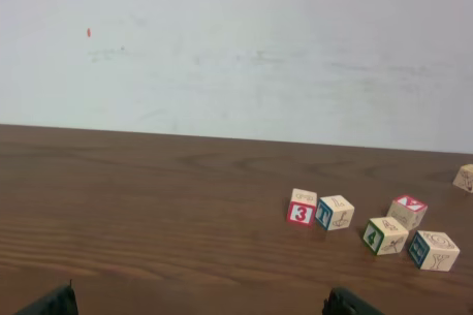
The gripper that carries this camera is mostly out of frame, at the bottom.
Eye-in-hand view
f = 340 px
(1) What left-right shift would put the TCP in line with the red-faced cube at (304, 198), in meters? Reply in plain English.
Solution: The sideways correction needed to align the end effector with the red-faced cube at (304, 198) is 0.122 m to the right.
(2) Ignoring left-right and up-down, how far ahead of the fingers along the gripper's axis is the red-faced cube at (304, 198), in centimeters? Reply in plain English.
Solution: Depth-wise, along the approach, the red-faced cube at (304, 198) lies in front of the fingers by 28.4 cm.
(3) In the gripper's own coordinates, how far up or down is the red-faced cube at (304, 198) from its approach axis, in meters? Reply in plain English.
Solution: In the gripper's frame, the vertical correction needed to align with the red-faced cube at (304, 198) is 0.119 m down.
